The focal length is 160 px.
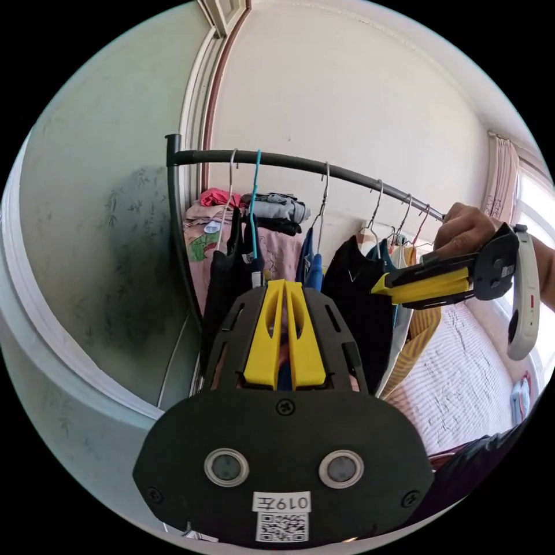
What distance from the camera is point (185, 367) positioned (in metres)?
0.79

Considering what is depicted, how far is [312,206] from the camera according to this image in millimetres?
899

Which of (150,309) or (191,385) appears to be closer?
(150,309)

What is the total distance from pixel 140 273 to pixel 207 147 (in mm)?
679

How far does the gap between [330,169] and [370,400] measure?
0.27 m

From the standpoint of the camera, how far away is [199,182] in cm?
69.2

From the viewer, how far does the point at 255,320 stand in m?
0.09

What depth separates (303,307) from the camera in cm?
9.5

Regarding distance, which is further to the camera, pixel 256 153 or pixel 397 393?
pixel 397 393

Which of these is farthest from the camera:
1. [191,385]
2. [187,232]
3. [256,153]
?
[191,385]

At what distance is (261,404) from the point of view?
4.6cm

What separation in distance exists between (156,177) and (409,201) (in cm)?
75.4

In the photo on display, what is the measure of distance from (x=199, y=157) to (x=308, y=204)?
817 mm

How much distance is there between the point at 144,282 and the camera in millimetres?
460

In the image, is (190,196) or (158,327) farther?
(190,196)

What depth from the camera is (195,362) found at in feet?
3.10

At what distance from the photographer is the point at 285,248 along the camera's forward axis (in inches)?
26.67

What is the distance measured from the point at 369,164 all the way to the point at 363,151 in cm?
8.8

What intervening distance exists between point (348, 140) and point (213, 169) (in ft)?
2.55

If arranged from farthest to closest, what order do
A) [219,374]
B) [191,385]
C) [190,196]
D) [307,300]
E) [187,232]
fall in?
[191,385] → [190,196] → [187,232] → [307,300] → [219,374]

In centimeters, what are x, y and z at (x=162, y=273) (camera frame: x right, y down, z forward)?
(-49.0, -3.2, 58.1)

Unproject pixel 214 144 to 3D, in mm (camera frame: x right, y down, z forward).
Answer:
(-343, -717, 635)

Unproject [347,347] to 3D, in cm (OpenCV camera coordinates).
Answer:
(3.3, 3.3, 7.1)
